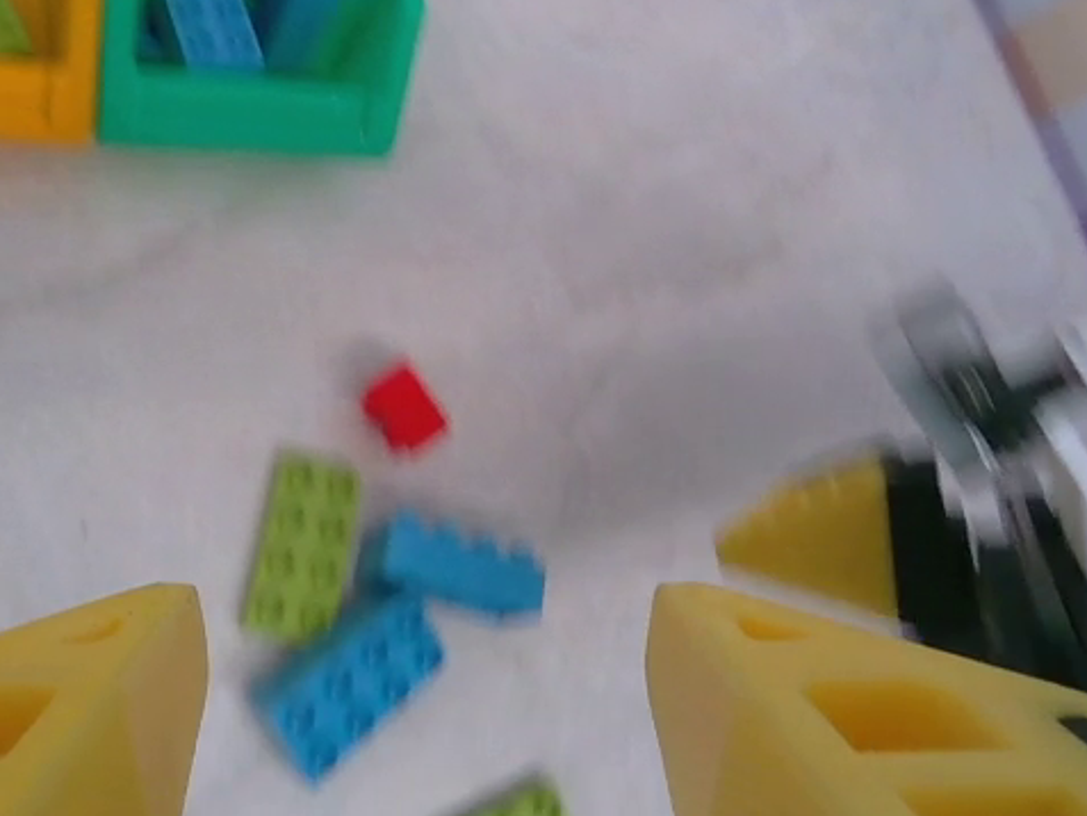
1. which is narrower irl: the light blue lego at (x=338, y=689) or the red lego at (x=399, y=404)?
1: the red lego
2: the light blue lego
1
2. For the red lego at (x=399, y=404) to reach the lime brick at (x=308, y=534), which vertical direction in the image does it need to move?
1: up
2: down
2
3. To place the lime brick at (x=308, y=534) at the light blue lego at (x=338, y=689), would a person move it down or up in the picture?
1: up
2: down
2
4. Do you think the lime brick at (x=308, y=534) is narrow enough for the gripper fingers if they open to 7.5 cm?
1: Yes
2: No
1
